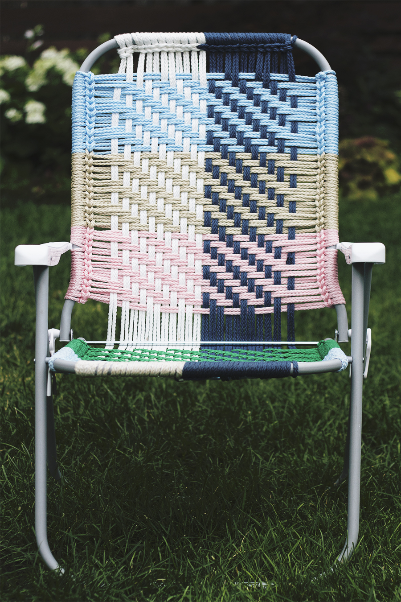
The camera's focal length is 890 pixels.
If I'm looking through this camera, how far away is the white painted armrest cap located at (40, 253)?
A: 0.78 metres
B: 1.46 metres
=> B: 1.46 metres
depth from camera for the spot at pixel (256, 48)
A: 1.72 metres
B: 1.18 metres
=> A: 1.72 metres
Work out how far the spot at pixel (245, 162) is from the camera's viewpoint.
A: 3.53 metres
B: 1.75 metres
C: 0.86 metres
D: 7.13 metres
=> B: 1.75 metres
